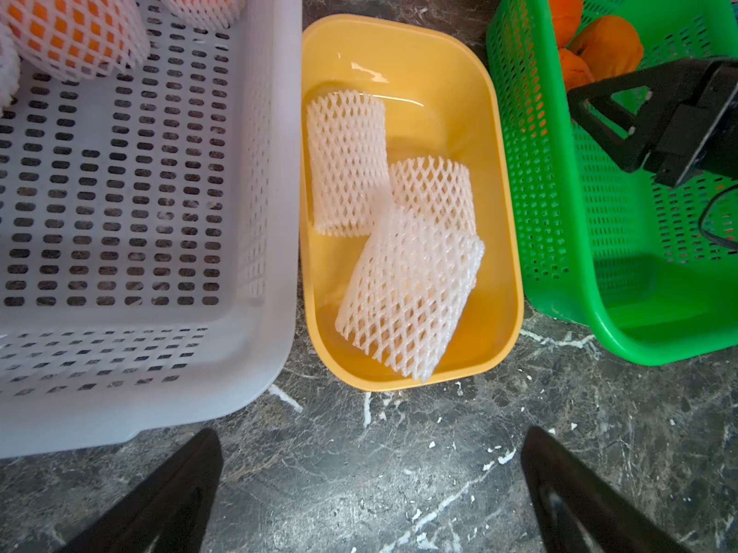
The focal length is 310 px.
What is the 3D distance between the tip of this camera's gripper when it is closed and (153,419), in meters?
0.09

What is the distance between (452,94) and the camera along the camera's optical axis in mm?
274

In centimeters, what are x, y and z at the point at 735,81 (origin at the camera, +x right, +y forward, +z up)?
(20.1, 16.8, 10.0)

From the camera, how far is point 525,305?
0.32 metres

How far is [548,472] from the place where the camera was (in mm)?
83

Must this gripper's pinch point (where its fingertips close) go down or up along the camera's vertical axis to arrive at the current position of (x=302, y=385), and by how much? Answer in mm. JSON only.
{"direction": "down", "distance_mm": 31}

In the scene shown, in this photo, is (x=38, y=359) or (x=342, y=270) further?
(x=342, y=270)

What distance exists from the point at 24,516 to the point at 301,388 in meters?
0.17

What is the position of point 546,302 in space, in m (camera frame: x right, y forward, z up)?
(0.162, 0.285, -0.022)

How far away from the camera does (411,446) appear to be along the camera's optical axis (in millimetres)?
267

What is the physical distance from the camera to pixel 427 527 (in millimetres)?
264

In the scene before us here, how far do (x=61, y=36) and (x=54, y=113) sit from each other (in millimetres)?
59

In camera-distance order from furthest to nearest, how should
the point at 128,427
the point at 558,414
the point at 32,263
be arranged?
the point at 558,414, the point at 32,263, the point at 128,427

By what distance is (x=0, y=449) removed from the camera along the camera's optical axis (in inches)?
4.40

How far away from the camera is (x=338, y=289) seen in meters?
0.26

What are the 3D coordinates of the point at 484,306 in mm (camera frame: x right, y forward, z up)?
(96, 259, -23)

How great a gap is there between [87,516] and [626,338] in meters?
0.38

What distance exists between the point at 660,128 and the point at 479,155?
0.12 m

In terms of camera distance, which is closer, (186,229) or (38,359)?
(38,359)

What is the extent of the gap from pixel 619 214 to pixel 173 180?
1.514ft

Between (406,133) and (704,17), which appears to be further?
(704,17)

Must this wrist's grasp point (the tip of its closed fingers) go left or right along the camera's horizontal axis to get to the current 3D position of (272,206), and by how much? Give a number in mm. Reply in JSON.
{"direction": "left", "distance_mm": 46}

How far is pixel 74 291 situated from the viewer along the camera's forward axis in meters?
0.20

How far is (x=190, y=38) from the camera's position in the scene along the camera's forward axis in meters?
0.24

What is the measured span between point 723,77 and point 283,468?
0.36 m

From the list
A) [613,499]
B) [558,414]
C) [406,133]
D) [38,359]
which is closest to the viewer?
[613,499]

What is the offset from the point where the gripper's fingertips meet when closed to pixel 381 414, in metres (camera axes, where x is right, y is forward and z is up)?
(0.010, 0.165, -0.060)
